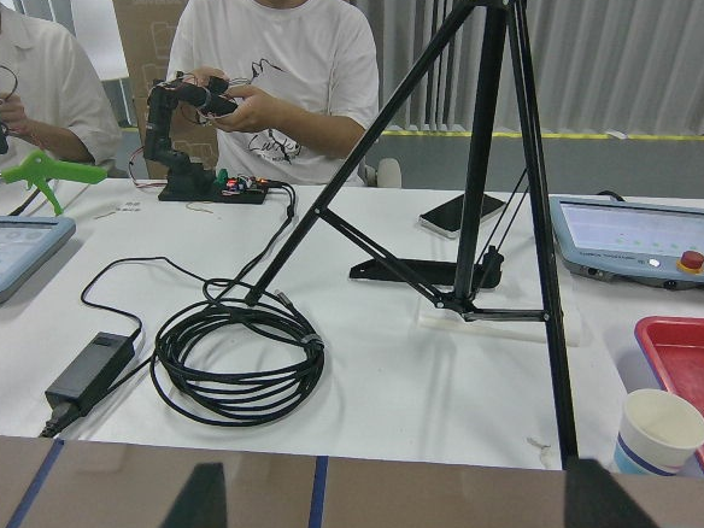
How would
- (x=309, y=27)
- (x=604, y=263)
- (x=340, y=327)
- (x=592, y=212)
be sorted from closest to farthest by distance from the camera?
(x=340, y=327) → (x=604, y=263) → (x=592, y=212) → (x=309, y=27)

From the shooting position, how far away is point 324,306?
790mm

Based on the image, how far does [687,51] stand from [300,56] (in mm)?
2621

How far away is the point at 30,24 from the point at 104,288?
916mm

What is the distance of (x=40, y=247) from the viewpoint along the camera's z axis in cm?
85.5

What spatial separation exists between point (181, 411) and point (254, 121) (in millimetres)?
765

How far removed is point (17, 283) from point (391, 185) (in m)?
0.85

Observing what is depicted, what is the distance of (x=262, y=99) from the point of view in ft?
4.04

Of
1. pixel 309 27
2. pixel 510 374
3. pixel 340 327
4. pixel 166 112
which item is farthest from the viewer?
pixel 309 27

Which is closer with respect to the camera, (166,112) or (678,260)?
(678,260)

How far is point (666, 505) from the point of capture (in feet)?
1.47

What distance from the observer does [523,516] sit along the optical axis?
443 mm

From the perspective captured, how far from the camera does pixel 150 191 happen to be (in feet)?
3.56

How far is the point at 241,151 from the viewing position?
1387 mm

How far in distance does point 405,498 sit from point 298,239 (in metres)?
0.36

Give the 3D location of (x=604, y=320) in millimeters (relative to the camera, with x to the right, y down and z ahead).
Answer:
(344, 76, 763)

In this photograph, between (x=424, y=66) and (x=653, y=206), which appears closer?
(x=424, y=66)

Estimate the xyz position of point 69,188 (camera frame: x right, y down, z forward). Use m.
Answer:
(-0.551, -0.147, 1.094)

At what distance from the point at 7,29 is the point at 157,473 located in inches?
51.54

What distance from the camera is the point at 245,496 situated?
45.7cm

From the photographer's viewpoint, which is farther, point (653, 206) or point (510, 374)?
point (653, 206)

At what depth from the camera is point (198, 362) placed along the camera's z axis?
0.69 m

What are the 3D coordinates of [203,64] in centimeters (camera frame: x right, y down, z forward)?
(-36.4, -48.8, 137.7)
